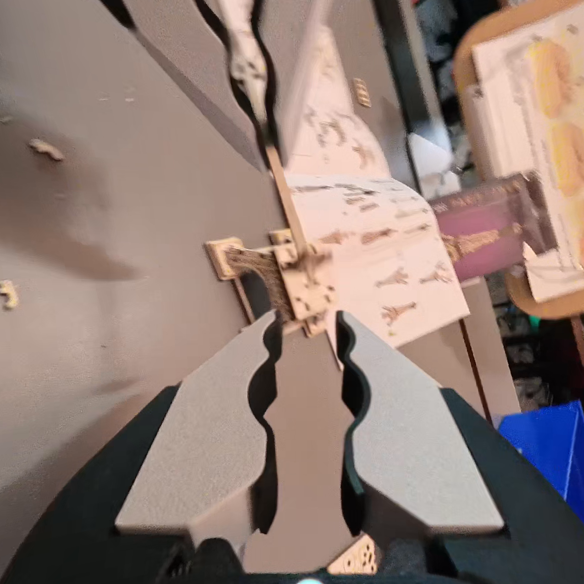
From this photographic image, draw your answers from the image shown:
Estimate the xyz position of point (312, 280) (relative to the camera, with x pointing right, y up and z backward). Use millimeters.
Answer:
(15, 4, -249)

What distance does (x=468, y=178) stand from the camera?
5.229 feet

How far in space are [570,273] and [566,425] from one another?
0.204m

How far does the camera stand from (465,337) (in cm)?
52.0

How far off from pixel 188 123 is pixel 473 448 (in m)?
0.260

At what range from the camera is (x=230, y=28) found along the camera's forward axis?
12.66 inches

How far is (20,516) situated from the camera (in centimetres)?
14.0

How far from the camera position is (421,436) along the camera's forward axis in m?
0.075

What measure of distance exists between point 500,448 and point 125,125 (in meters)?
0.243

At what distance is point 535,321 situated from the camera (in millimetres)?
3096

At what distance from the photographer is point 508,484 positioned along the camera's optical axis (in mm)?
63

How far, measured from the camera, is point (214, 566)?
0.168 feet

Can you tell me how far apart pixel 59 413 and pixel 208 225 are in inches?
5.48

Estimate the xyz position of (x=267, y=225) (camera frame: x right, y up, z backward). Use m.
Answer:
(-0.017, 0.046, -0.291)

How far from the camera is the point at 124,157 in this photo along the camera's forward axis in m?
0.224

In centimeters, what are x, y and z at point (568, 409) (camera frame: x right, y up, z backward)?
(39.2, -16.9, -48.1)

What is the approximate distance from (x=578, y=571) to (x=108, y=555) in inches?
2.89
